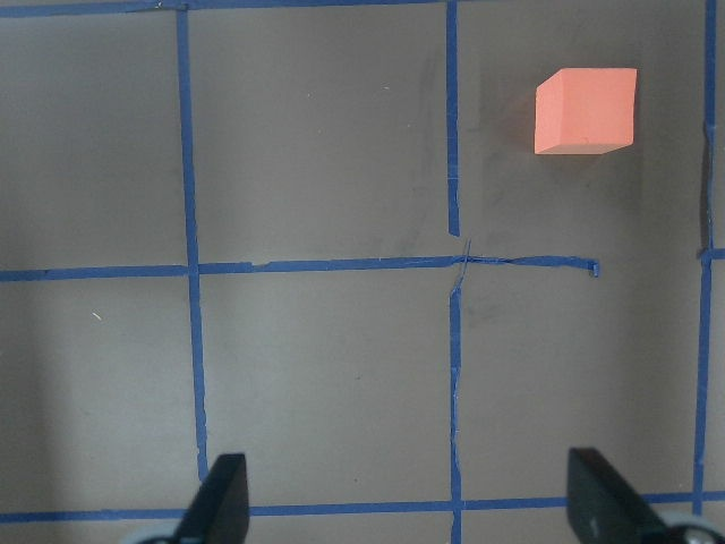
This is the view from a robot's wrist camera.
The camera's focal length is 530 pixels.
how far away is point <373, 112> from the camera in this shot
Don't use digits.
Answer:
Forty-seven centimetres.
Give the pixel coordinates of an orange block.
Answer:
<583, 109>
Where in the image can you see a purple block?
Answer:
Can't see any purple block.
